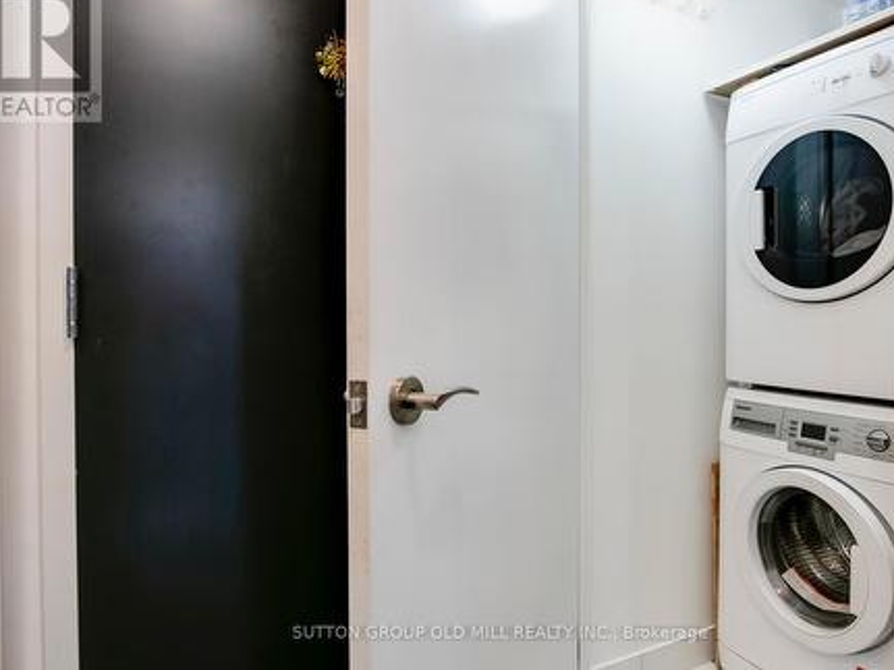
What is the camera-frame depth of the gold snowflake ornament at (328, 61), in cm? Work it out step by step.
Edge pixels: (337, 33), (337, 97)
Actual span parallel to the image plane ~ 13.7 cm
Apparent span = 97 - 33 = 64 px
Focal length ~ 560 px
Depth = focal length * actual span / apparent span = 560 * 13.7 / 64 = 119.9 cm
